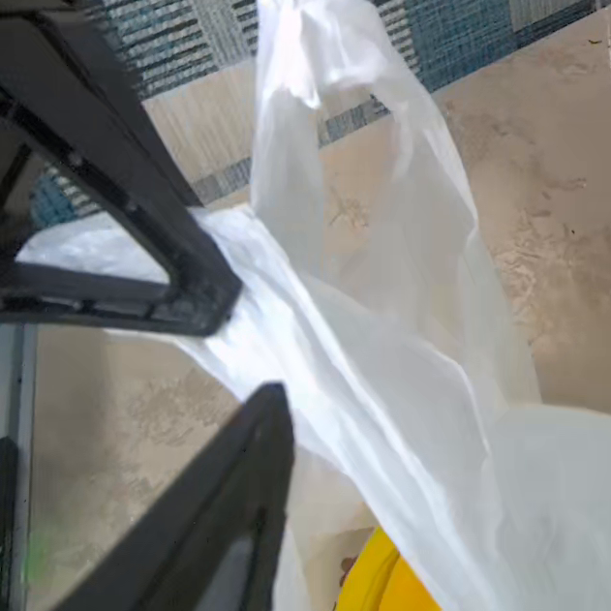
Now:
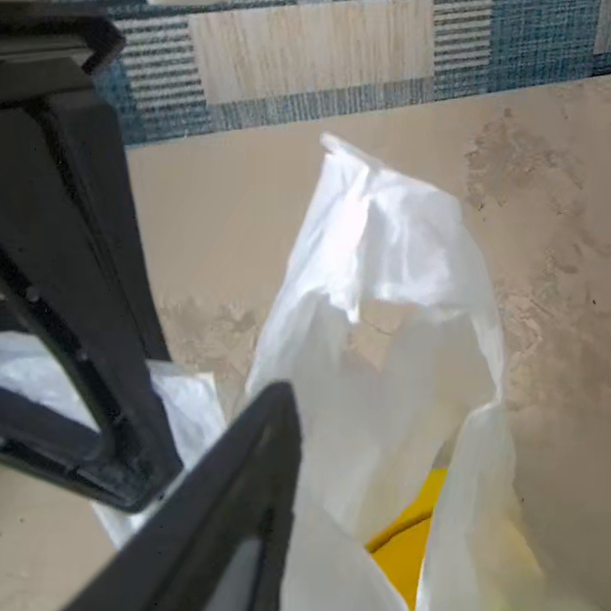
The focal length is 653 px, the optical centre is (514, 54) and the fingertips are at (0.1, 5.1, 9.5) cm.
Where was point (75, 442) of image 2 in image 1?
[141, 292]
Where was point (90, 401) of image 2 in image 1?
[147, 244]
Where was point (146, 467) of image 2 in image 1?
[210, 291]
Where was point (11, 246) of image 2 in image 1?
[47, 117]
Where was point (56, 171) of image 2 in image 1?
[66, 67]
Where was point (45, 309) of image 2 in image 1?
[90, 169]
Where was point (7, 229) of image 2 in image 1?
[39, 104]
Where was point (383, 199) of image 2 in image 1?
[311, 8]
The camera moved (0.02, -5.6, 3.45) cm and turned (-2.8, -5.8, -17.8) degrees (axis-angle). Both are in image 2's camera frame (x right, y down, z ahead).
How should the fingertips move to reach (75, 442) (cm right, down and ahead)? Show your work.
Same point in image 1: (141, 292)
Lens distortion: small
Corrected for the turn = (141, 292) rotated by (2.8, 5.8, 17.8) degrees = (182, 139)
Shift in y = 139 − 442 = -303 px
Pixels from centre = 139 − 54 = 85 px
Depth = (focal length × move down − pixels from centre × move ahead) / shift = (653 × (-5.6) − 85 × 3.45) / (-303) = (-3656.8 − 293.25) / (-303) = -3950.05 / (-303) = 13.0 cm
Right of the camera ≈ -8.8 cm
Down from the camera ≈ 7.2 cm
From the fingertips = (right, down, depth) − fingertips = (-8.8, 7.2, 13.0) − (0.1, 5.1, 9.5) = (-8.9, 2.1, 3.5) cm
Between the fingers? no
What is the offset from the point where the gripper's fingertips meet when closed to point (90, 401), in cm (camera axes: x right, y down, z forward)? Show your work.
Same point in image 1: (147, 244)
Lens distortion: small
Corrected for the turn = (147, 244) rotated by (2.8, 5.8, 17.8) degrees = (199, 98)
Shift in y = 98 − 401 = -303 px
Pixels from centre = 98 − 54 = 44 px
Depth = (focal length × move down − pixels from centre × move ahead) / shift = (653 × (-5.6) − 44 × 3.45) / (-303) = (-3656.8 − 151.8) / (-303) = -3808.6 / (-303) = 12.6 cm
Right of the camera ≈ -8.2 cm
Down from the camera ≈ 6.3 cm
From the fingertips = (right, down, depth) − fingertips = (-8.2, 6.3, 12.6) − (0.1, 5.1, 9.5) = (-8.3, 1.2, 3.1) cm
Between the fingers? no
